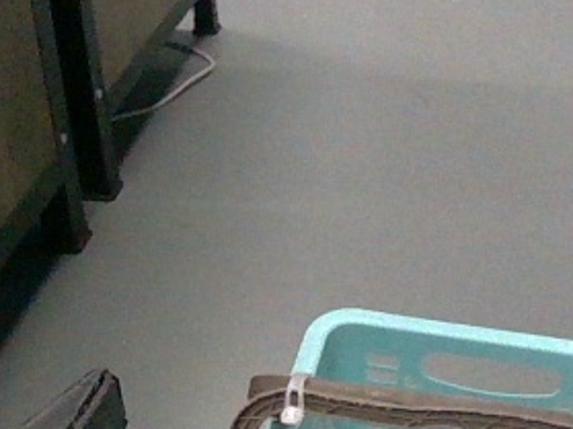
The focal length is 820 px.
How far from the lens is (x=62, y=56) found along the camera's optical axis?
104.4 cm

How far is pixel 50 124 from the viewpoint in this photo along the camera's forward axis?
997 mm

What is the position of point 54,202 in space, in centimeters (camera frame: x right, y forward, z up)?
(-27.8, 102.4, 1.4)

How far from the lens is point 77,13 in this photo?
1015mm

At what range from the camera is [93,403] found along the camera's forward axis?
92 millimetres

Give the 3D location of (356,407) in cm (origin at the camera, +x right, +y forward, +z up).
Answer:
(3.5, 40.6, -9.6)

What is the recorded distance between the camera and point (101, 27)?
3.773 ft

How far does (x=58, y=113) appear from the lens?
1.00m

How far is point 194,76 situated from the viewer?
1540 mm

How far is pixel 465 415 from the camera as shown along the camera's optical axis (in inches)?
15.53

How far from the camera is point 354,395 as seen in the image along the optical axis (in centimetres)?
41.1

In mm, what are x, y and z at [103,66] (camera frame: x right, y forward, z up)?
(-248, 1161, 203)
